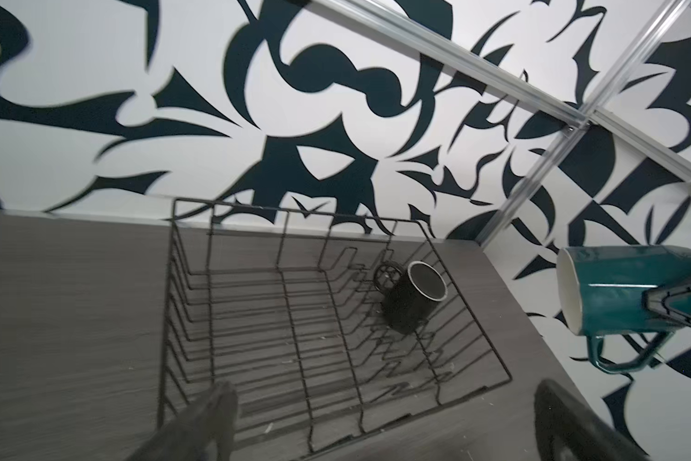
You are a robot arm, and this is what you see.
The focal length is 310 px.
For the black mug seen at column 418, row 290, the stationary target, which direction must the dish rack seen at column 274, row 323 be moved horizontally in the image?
Right
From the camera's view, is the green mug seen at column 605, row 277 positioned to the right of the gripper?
Yes
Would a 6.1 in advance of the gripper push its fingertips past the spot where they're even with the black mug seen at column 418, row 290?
No
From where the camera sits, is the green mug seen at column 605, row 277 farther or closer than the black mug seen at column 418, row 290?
Closer
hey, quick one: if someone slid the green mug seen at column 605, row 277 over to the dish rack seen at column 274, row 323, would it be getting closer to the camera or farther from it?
Farther
